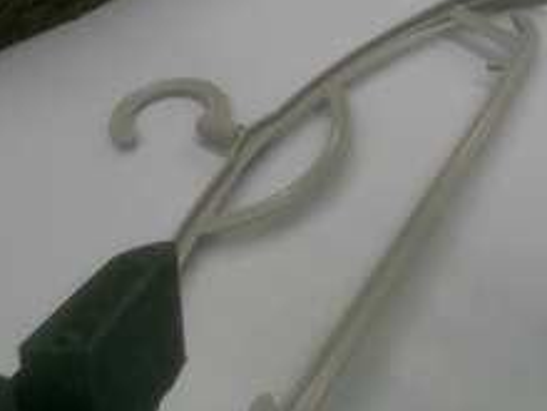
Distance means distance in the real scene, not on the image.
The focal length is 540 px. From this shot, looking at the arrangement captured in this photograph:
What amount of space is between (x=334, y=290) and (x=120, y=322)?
0.158 metres

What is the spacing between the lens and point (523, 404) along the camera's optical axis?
185 mm

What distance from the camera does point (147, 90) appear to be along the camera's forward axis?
0.320m

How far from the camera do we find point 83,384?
0.068 m

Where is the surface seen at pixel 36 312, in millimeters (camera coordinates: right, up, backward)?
(-99, -45, -233)

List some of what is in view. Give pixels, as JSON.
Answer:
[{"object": "hanger", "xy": [336, 140]}]

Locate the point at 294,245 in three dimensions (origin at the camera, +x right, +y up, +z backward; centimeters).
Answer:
(1.0, -1.8, -24.3)

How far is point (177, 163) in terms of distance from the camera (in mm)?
284

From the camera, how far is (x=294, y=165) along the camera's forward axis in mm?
276

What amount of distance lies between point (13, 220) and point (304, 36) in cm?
20.0

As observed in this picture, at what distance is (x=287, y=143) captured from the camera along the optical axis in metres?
0.286

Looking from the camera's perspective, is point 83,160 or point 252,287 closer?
point 252,287

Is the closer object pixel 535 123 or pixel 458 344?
pixel 458 344

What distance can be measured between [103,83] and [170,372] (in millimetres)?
276

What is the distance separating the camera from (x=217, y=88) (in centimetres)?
31.7

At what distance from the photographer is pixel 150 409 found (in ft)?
0.273

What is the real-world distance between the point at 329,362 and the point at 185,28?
25.1 cm
